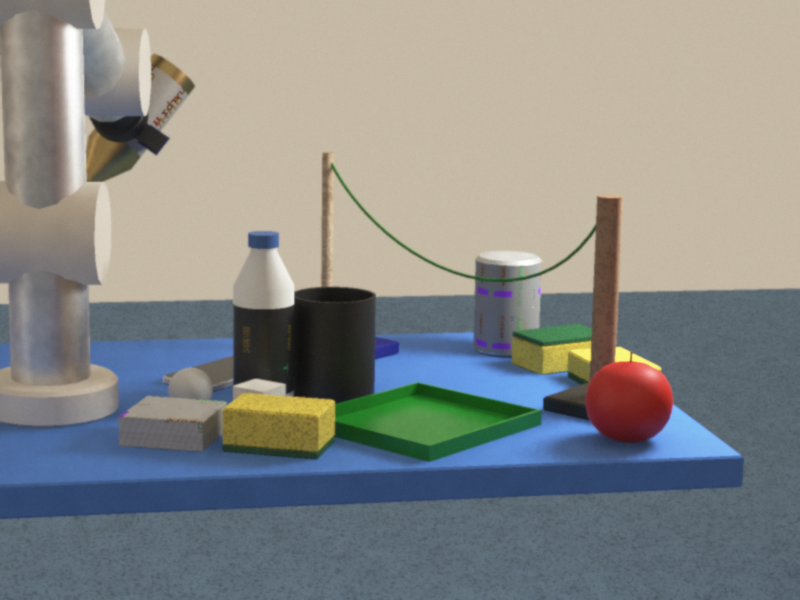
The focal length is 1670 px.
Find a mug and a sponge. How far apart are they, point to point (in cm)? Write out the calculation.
Mug: pixel (334, 343), depth ≈ 163.5 cm
Sponge: pixel (279, 426), depth ≈ 147.3 cm
Offset in the image plane ≈ 8.1 cm
Depth offset = 163.5 − 147.3 = 16.2 cm
Distance = √(offset in the image plane² + depth offset²) = √(8.1² + 16.2²) = 18.1 cm
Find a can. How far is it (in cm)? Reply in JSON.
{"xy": [505, 300], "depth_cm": 185.0}
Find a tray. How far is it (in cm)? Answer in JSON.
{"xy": [429, 420], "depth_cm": 159.4}
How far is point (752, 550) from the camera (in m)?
3.616
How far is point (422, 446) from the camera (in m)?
1.474
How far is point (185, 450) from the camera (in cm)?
149.0
